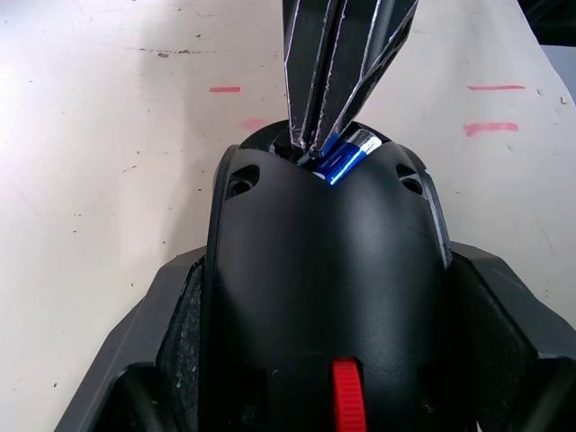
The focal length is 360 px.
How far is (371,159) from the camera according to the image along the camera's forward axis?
3.43 inches

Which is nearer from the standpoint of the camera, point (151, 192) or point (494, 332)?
point (494, 332)

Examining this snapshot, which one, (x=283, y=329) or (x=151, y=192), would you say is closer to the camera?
(x=283, y=329)

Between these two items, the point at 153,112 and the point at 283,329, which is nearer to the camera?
the point at 283,329

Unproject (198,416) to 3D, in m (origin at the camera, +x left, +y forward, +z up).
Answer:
(0.018, 0.070, -0.039)

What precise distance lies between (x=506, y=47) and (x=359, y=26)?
0.11 m

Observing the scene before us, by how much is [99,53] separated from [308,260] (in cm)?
12.6

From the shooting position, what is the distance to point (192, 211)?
0.11 m

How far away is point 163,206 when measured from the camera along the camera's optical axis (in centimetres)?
11.2

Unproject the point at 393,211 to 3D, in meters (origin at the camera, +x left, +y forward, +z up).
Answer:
(-0.024, 0.084, 0.002)

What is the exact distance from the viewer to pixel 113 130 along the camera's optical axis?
0.12 m

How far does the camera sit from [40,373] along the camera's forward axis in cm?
8.7

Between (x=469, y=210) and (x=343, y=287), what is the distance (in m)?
0.06

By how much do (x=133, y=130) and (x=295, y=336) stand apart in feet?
0.31

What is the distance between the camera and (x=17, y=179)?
0.11 m

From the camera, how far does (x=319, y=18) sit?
78mm

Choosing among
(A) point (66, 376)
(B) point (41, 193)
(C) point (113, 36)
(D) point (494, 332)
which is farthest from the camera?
(C) point (113, 36)

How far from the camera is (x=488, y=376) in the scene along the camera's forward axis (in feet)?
0.22

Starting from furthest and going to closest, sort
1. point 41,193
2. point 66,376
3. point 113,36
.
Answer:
point 113,36 > point 41,193 > point 66,376

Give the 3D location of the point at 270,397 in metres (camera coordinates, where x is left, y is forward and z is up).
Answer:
(0.004, 0.067, -0.033)

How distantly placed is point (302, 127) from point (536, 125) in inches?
3.91

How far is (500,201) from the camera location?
11.3 cm

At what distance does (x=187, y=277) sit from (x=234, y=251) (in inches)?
0.46
